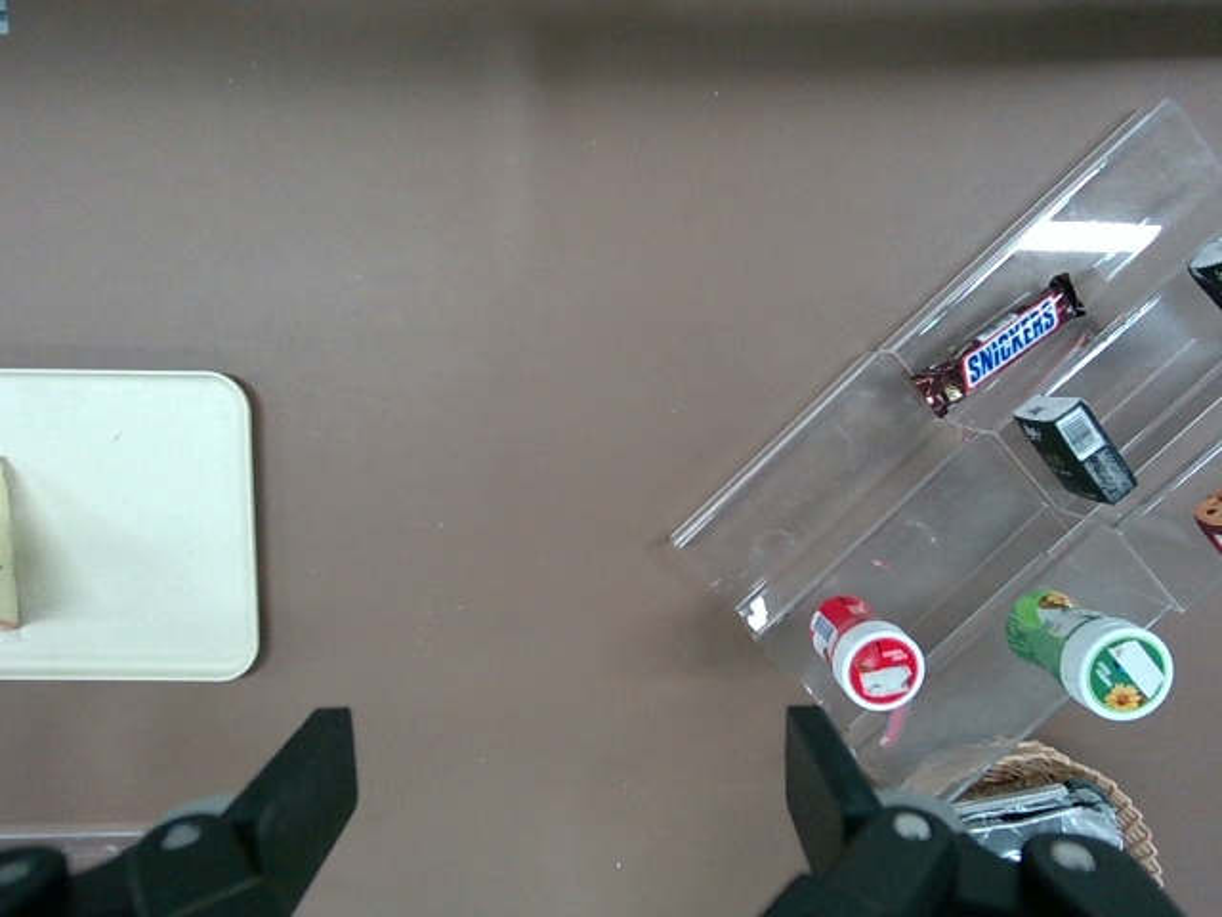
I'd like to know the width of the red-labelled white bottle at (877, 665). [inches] 1.8 in
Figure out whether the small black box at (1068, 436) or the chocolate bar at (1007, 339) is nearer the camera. the small black box
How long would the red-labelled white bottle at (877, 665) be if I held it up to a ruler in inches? 3.2 in
